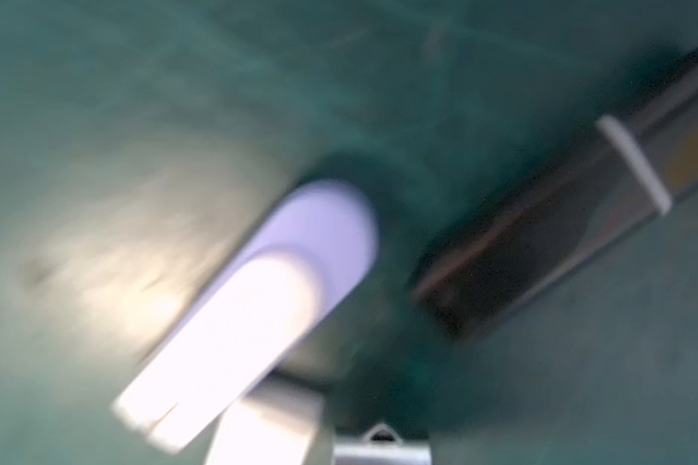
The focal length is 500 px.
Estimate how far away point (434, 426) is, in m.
0.11
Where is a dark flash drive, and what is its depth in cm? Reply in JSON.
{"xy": [616, 182], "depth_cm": 8.0}
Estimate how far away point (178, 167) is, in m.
0.09
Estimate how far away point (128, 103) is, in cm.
8.8
